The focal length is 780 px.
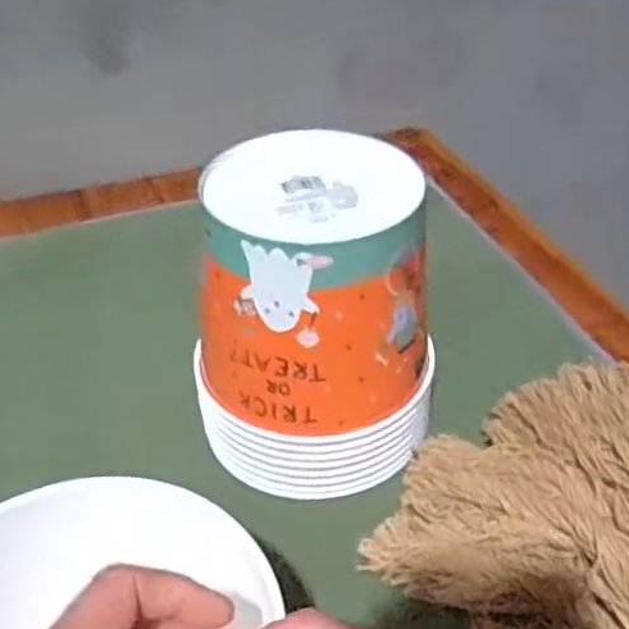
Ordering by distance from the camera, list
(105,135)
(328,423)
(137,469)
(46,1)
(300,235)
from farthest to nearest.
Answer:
(105,135) > (46,1) > (137,469) > (328,423) > (300,235)

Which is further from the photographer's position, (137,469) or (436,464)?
(137,469)

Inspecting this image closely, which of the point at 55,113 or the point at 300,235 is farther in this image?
the point at 55,113

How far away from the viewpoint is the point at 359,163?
487mm

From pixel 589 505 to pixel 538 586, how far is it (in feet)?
0.176

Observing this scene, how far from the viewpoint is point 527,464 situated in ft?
1.540

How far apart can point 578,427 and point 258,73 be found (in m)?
0.518

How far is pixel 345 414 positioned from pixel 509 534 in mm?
118

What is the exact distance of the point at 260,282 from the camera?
0.426m

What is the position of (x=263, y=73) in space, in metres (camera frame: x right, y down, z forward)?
(-0.053, -0.249, 0.822)

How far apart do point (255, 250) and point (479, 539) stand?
0.678 feet

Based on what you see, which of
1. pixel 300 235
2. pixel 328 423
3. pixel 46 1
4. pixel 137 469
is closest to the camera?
pixel 300 235

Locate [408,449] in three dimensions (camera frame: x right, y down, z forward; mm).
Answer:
(63, 90, 513)

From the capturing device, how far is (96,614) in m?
0.239

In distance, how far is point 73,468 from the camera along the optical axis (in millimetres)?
541

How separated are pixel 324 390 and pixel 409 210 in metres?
0.115

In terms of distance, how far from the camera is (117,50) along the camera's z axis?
0.773 meters

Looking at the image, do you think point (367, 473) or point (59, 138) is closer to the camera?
point (367, 473)

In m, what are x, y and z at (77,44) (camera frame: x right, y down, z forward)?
(-0.228, -0.259, 0.762)

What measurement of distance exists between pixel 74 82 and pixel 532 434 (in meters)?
0.563

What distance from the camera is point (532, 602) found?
0.424m

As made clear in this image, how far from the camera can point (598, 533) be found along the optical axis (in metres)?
0.420

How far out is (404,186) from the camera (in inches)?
18.02
